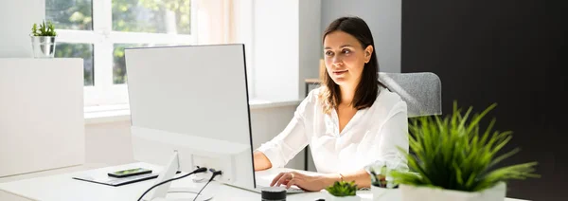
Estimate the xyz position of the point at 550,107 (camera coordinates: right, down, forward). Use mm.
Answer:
(1359, 36, 3311)

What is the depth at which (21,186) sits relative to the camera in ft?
6.87

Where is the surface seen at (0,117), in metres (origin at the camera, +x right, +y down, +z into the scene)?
(-1.18, 0.07, 2.71)

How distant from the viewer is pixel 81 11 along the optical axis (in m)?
3.79

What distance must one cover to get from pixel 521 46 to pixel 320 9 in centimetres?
162

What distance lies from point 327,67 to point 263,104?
170 cm

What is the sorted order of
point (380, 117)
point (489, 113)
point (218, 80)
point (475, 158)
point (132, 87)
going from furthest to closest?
point (489, 113) → point (380, 117) → point (132, 87) → point (218, 80) → point (475, 158)

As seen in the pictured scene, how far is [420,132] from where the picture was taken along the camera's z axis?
1297 mm

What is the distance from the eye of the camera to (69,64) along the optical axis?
295cm

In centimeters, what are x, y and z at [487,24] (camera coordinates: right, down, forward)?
(109, -41, 350)

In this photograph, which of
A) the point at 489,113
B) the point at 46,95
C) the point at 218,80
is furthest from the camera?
the point at 489,113

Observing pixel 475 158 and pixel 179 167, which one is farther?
pixel 179 167

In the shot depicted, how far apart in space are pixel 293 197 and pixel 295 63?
2612mm

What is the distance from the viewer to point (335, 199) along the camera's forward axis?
1572mm

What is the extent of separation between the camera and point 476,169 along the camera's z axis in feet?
4.03

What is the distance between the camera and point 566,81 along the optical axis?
325cm

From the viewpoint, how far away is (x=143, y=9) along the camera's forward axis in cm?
415

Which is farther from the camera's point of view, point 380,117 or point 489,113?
point 489,113

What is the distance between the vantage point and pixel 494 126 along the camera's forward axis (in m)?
3.52

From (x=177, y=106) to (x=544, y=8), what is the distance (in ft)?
7.26

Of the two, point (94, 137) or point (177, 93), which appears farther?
point (94, 137)

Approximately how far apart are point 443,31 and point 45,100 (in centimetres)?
213

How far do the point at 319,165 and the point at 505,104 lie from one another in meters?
1.44
